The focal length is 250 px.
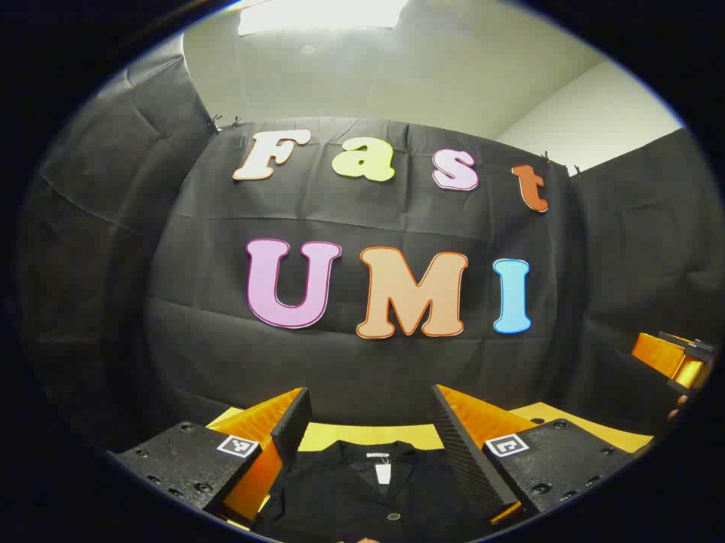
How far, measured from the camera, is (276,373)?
0.610 metres

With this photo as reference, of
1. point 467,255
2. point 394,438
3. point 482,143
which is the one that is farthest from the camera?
point 482,143

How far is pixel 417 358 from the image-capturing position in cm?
64.4

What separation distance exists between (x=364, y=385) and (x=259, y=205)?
0.737 meters

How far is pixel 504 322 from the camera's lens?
0.651 m

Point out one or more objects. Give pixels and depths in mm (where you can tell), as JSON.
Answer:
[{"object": "yellow table", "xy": [372, 435], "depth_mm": 516}, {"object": "white neck label", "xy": [382, 473]}]

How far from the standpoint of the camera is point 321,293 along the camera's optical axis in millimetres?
675

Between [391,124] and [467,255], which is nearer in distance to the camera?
[467,255]

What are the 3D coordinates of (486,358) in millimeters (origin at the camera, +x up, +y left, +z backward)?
(-308, -384, -627)

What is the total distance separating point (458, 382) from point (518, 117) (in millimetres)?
2294

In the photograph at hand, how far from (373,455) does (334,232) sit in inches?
27.63

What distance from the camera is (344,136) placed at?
2.667ft

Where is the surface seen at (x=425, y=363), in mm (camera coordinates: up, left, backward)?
(-308, -184, -642)

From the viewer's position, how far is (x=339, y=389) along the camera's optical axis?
0.615 metres

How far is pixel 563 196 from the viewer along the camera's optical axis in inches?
27.73

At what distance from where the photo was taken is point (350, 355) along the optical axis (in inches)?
25.22

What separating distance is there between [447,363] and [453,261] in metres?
0.353

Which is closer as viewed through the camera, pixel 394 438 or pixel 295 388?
pixel 394 438
